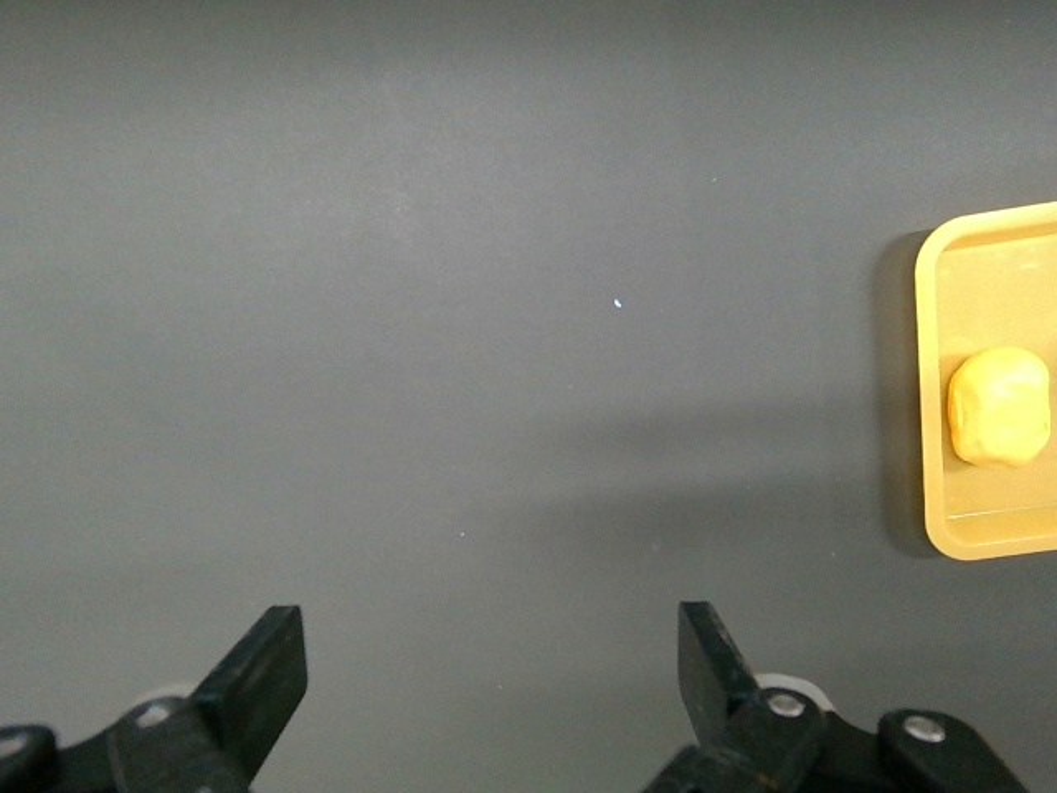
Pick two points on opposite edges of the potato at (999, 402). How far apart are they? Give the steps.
True span ≈ 8.5 cm
Edge pixels: (999, 347), (999, 465)
Apparent span = 465 - 347 = 118 px
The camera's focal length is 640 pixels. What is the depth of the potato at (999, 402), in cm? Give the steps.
Distance = focal length × true span / apparent span = 640 × 8.5 / 118 = 46.1 cm
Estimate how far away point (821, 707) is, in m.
0.106
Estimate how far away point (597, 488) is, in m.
0.521
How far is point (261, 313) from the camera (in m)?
0.500
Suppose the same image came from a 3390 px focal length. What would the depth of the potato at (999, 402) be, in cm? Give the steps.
Distance = focal length × true span / apparent span = 3390 × 8.5 / 118 = 244.2 cm
